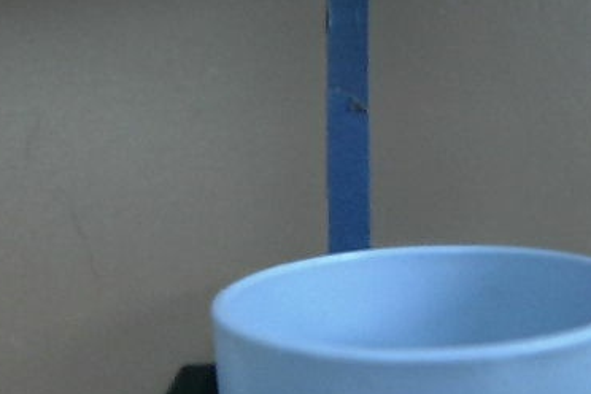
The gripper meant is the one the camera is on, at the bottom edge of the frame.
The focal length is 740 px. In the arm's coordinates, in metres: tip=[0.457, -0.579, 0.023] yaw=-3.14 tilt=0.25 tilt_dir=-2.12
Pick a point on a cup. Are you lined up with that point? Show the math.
Cup: pixel (431, 382)
Going straight down, the gripper lands at: (440, 378)
Offset right in the image ≈ -0.010 m
Offset up in the image ≈ 0.011 m
Image right, in the arm's axes = (cos(yaw), sin(yaw)) = (cos(-3.14), sin(-3.14)) = (-1.000, -0.002)
Image up, in the arm's axes = (-sin(yaw), cos(yaw)) = (0.002, -1.000)
Move = offset right × image right + offset up × image up = -0.010 × (-1.000, -0.002) + 0.011 × (0.002, -1.000) = (0.010, -0.011) m
Goal = tip + move = (0.457, -0.579) + (0.010, -0.011) = (0.467, -0.590) m
Distance to move = √(0.010² + (-0.011)²) = 0.015 m
Lined up (within 0.02 m)? 0.015 < 0.02, so yes
